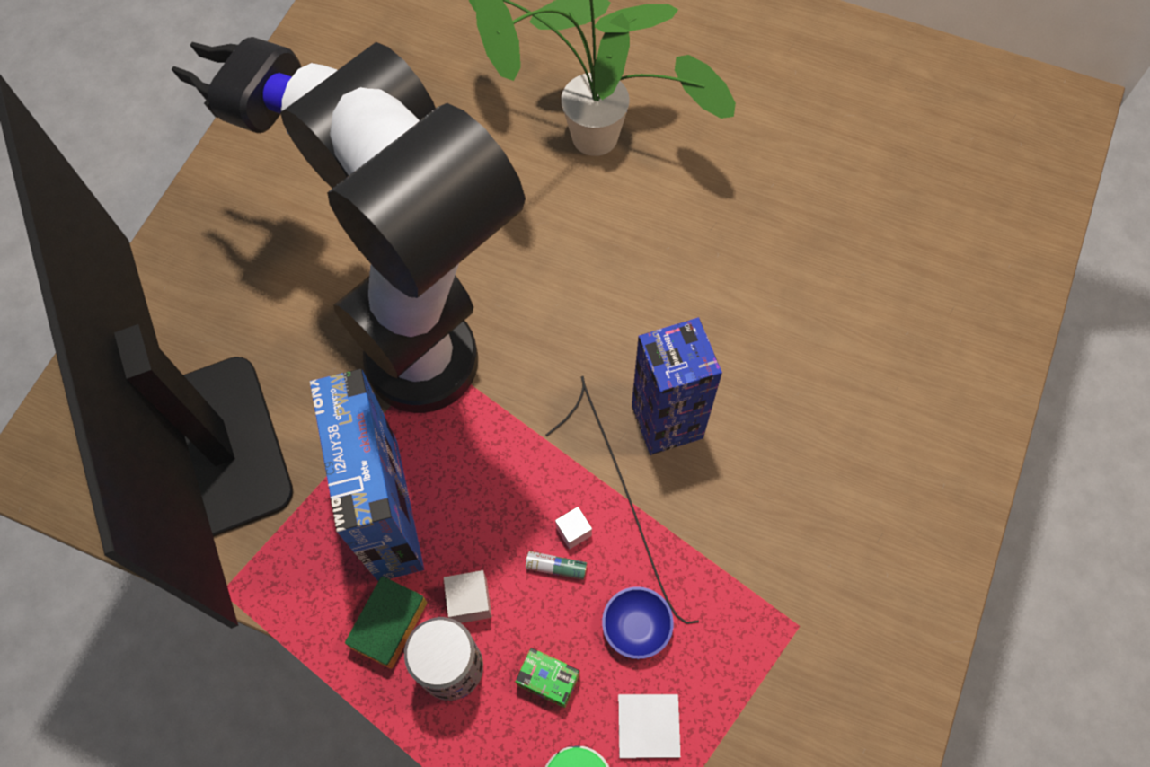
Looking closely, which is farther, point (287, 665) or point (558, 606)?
point (287, 665)

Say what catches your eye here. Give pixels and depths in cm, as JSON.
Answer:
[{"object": "tile", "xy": [649, 726], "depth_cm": 116.1}, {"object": "box", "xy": [366, 476], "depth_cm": 105.2}]

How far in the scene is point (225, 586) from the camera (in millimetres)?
1117

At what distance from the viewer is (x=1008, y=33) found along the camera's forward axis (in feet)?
4.952

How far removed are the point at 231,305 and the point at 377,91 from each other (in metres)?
0.483

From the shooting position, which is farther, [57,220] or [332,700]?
[332,700]

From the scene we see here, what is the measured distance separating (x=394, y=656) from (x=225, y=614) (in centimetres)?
20.2

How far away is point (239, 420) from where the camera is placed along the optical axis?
1.311m

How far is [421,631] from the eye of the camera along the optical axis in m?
1.105

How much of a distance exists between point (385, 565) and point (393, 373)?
0.217 metres

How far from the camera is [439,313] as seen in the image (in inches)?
44.83

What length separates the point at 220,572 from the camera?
3.675ft

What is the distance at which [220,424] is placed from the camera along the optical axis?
1283 millimetres

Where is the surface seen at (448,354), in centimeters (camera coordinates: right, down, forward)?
(-15.6, -3.6, 129.6)

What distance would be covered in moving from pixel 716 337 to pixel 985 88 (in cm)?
56.8

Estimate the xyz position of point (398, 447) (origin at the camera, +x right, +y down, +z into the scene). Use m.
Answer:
(-0.219, 0.080, 1.300)

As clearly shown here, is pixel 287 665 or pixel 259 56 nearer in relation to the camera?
pixel 259 56

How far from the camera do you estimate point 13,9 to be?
104.52 inches
